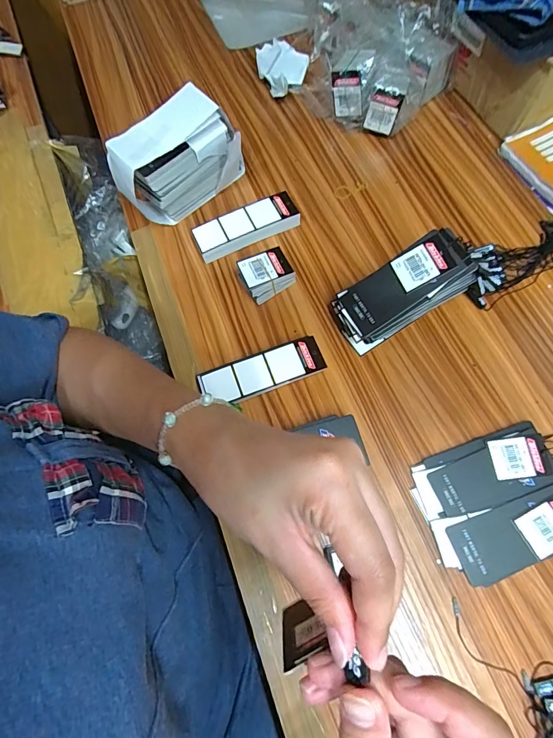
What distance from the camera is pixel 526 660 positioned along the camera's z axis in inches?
12.19

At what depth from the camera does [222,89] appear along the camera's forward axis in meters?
0.530

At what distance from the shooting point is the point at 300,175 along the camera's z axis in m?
0.498

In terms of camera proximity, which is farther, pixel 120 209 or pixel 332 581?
pixel 120 209

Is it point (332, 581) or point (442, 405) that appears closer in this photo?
point (332, 581)

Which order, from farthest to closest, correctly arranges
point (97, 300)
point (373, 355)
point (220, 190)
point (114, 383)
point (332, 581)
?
point (220, 190) → point (97, 300) → point (373, 355) → point (114, 383) → point (332, 581)

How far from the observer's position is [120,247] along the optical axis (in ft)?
1.915

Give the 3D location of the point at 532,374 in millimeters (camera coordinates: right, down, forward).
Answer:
(255, 6, 392)

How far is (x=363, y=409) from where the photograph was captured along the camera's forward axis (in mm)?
386

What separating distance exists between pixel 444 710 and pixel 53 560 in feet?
0.601

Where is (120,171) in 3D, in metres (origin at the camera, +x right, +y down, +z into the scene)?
(-0.159, -0.200, 0.398)

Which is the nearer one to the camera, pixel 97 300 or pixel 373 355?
pixel 373 355

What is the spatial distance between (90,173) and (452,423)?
1.911 ft

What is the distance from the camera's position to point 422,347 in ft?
1.332

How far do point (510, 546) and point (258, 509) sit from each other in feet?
0.904

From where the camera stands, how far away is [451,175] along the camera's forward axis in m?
0.489

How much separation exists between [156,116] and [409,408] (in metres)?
0.392

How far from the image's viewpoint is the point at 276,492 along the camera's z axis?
0.165m

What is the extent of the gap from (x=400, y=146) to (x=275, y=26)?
0.318 meters

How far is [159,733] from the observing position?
212 mm

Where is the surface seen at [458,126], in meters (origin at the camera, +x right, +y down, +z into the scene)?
(0.237, -0.316, 0.511)

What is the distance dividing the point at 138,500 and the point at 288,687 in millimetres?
201

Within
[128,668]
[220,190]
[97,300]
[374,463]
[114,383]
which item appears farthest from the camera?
[220,190]
